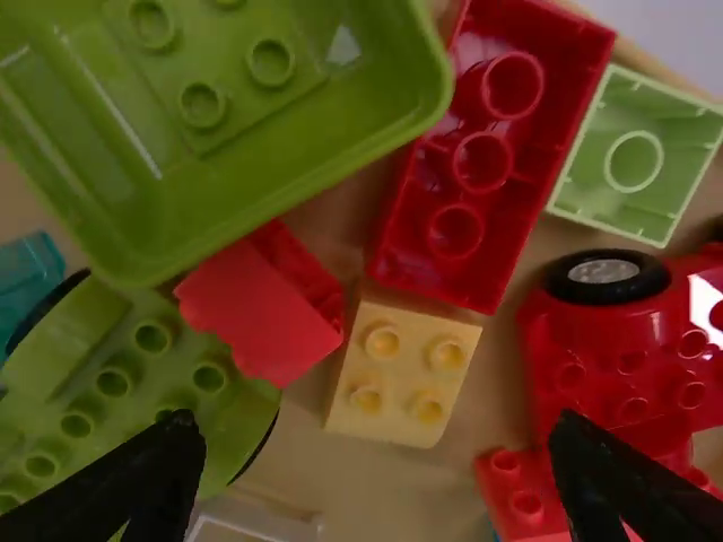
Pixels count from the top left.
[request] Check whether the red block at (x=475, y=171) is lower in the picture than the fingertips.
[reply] no
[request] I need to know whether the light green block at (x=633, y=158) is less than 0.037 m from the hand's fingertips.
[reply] no
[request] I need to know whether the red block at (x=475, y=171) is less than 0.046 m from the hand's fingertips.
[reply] no
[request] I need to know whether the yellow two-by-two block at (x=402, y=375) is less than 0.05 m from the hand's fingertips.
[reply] yes
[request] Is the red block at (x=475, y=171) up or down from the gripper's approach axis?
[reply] up
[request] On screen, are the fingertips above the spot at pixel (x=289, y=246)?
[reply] no
